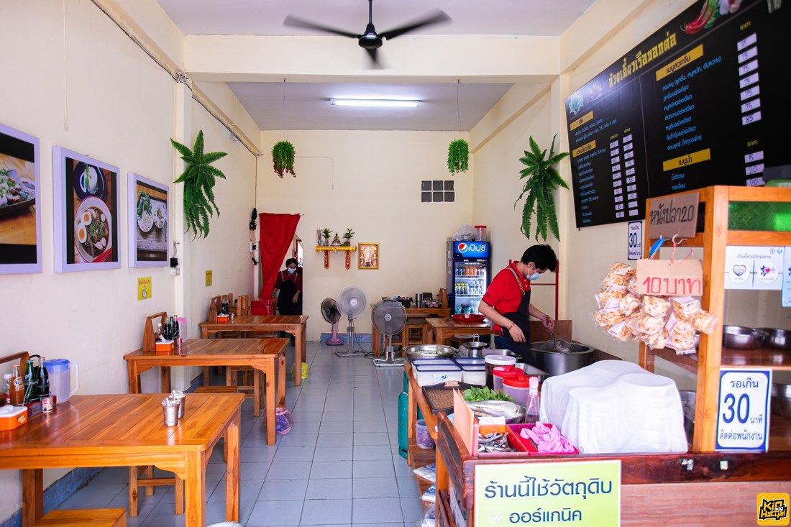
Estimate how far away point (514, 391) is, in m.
2.674
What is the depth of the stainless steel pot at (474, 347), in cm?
389.1
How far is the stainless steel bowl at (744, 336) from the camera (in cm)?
198.2
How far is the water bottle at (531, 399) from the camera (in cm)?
231.4
